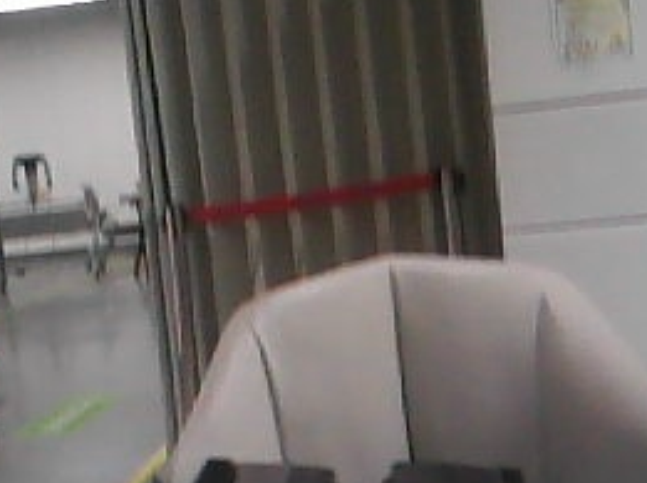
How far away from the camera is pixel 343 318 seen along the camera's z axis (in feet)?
4.012

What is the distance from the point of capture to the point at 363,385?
1209 mm

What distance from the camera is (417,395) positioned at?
1.215 metres

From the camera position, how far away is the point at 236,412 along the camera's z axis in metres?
1.150

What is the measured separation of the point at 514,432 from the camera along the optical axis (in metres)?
1.172

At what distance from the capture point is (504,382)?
1183 mm

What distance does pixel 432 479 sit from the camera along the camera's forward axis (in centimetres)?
11.0

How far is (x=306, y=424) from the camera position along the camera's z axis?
3.880 feet

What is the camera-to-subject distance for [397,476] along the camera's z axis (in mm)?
110
